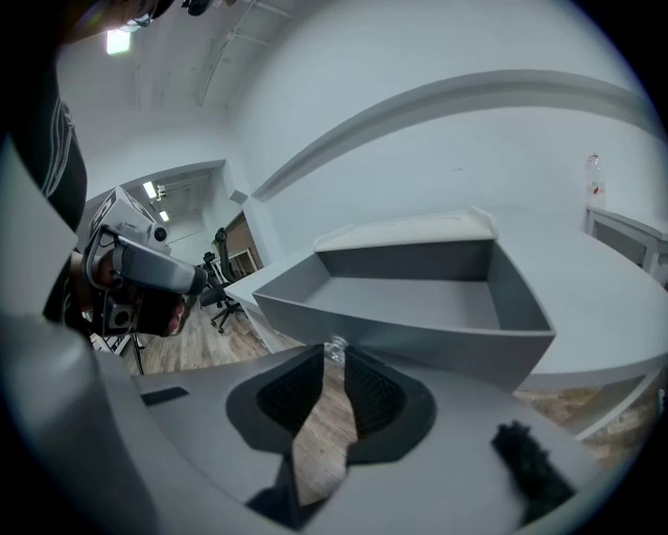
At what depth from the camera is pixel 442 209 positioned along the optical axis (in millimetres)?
838

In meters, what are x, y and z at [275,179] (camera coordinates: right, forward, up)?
(-0.699, 1.638, 1.035)

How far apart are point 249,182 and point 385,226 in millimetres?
2367

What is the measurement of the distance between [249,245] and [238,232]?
0.50 metres

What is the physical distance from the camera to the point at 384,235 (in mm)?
202

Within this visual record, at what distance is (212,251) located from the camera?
4.96 meters

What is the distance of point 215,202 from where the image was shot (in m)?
3.29

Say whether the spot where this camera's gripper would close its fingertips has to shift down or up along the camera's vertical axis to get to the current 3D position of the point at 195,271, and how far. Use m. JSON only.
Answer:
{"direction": "up", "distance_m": 0.050}

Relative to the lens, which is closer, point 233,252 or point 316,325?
point 316,325

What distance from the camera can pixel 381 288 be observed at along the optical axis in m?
0.20

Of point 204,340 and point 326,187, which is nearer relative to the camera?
point 326,187

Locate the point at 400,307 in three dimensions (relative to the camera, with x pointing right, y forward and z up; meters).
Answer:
(0.070, 0.158, -0.043)

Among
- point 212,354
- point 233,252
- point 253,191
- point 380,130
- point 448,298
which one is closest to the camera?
point 448,298

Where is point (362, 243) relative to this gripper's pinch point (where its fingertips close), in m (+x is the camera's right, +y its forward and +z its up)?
(0.042, 0.089, 0.083)

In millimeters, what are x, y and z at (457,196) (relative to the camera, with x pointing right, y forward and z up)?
(731, 750, 420)

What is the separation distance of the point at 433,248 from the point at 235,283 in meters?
0.58

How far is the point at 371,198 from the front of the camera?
3.664 feet

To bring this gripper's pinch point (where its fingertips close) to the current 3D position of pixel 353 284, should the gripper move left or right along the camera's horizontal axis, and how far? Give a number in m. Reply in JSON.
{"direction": "right", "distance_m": 0.034}

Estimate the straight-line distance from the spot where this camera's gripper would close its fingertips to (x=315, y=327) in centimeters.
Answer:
2.2

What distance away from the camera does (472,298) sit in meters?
0.12

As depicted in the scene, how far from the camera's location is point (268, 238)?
7.293ft

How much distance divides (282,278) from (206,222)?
6.10 meters

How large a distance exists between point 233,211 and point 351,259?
11.492ft

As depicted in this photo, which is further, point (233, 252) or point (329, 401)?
point (233, 252)

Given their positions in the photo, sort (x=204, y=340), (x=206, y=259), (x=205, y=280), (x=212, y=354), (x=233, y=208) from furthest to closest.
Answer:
(x=206, y=259) → (x=233, y=208) → (x=204, y=340) → (x=212, y=354) → (x=205, y=280)

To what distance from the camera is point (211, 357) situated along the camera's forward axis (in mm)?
1190

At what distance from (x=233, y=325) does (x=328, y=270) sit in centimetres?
198.7
